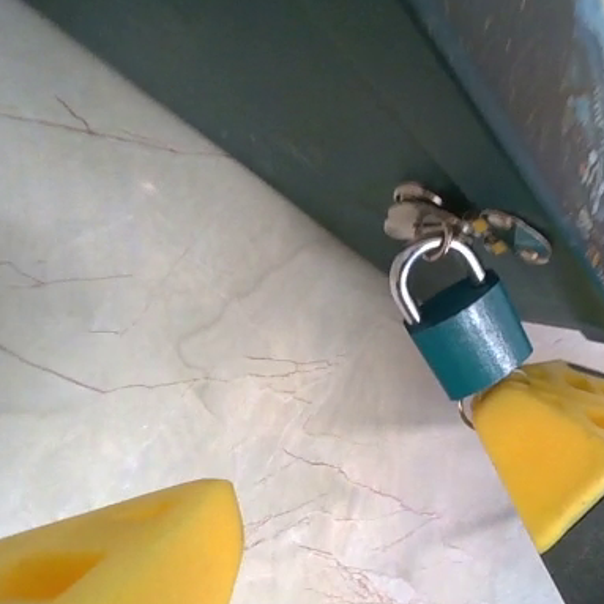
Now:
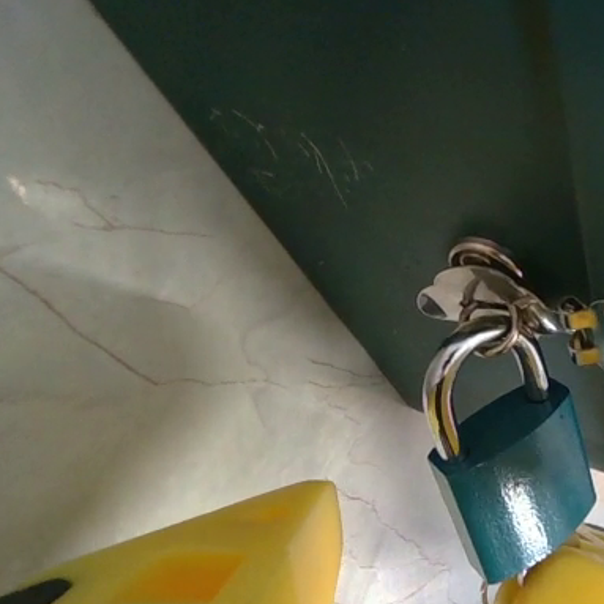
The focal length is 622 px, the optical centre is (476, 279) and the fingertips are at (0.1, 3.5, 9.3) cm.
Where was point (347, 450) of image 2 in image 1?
[302, 424]
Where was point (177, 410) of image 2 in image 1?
[120, 413]
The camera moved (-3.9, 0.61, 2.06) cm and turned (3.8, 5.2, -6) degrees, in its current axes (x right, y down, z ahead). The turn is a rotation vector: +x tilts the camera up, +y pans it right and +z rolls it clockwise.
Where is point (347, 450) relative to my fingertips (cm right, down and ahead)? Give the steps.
Same point in image 1: (302, 424)
Lens distortion: small
Without the rotation = (302, 424) rotated by (-3.8, -5.2, 6) degrees = (218, 450)
Disparity in x = 218 − 347 = -129 px
Pixels from centre = 218 − 476 = -258 px
Depth = (focal length × move right − pixels from centre × move ahead) / disparity = (622 × (-3.9) − (-258) × 2.06) / (-129) = (-2425.8 − (-531.48)) / (-129) = -1894.32 / (-129) = 14.7 cm
Right of the camera = (x − centre x) × depth / focal length = (347 − 476) × 14.7 / 622 = -3.0 cm
Down from the camera = (y − centre y) × depth / focal length = (450 − 279) × 14.7 / 622 = 4.0 cm
From the fingertips = (right, down, depth) − fingertips = (-3.0, 4.0, 14.7) − (0.1, 3.5, 9.3) = (-3.1, 0.5, 5.4) cm
Between the fingers? no
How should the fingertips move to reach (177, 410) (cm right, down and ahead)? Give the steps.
Same point in image 1: (120, 413)
Lens distortion: small
Without the rotation = (120, 413) rotated by (-3.8, -5.2, 6) degrees = (19, 422)
Disparity in x = 19 − 177 = -158 px
Pixels from centre = 19 − 476 = -457 px
Depth = (focal length × move right − pixels from centre × move ahead) / disparity = (622 × (-3.9) − (-457) × 2.06) / (-158) = (-2425.8 − (-941.42)) / (-158) = -1484.38 / (-158) = 9.4 cm
Right of the camera = (x − centre x) × depth / focal length = (177 − 476) × 9.4 / 622 = -4.5 cm
Down from the camera = (y − centre y) × depth / focal length = (410 − 279) × 9.4 / 622 = 2.0 cm
From the fingertips = (right, down, depth) − fingertips = (-4.5, 2.0, 9.4) − (0.1, 3.5, 9.3) = (-4.6, -1.5, 0.1) cm
Between the fingers? maybe
